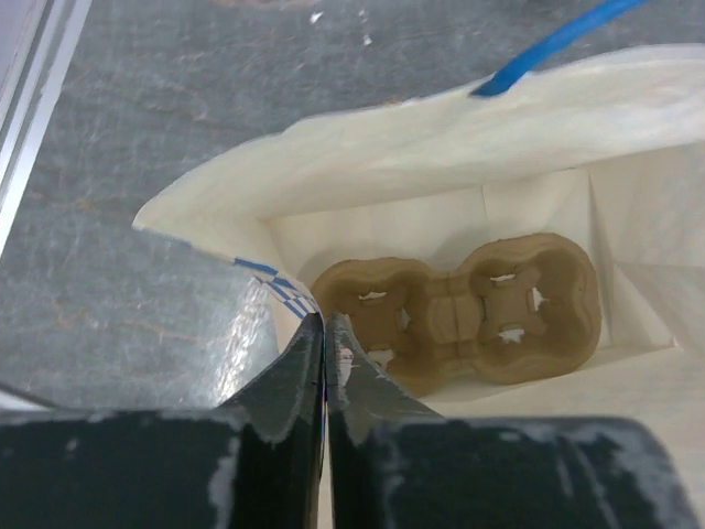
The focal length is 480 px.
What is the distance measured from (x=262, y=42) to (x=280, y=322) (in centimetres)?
23.5

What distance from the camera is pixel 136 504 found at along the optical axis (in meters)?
0.029

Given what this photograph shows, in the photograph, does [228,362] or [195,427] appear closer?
[195,427]

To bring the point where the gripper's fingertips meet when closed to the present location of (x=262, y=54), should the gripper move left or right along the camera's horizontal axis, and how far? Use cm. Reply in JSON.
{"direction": "left", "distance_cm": 6.7}

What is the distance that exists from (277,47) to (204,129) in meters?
0.092

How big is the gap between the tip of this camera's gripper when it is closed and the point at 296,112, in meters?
0.289

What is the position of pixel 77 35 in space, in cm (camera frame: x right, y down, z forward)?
(-23.4, -19.5, 39.1)

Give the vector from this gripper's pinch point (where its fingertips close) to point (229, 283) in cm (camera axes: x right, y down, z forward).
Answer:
(-9.4, -0.3, 24.4)

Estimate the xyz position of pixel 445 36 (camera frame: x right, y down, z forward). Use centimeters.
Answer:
(7.7, -19.0, 40.1)

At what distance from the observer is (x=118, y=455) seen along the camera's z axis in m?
0.031

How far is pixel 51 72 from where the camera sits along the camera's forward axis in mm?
391

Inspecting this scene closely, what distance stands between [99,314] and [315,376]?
1.169 ft

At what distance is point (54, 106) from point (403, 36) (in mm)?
301

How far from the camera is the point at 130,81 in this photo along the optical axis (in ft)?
1.283

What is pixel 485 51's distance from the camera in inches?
15.84

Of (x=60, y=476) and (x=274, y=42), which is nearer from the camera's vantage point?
(x=60, y=476)

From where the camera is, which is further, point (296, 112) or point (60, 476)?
point (296, 112)

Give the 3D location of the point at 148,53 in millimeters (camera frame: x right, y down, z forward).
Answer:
(-173, -178, 392)

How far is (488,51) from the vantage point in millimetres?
402

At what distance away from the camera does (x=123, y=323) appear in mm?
389

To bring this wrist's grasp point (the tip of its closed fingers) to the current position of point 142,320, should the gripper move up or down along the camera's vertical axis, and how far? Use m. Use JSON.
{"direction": "down", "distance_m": 0.028}

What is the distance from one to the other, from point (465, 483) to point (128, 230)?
41.1 centimetres

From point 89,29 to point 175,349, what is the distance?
0.281 meters

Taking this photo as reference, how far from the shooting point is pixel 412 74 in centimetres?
40.0

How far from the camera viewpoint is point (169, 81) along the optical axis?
39.2cm
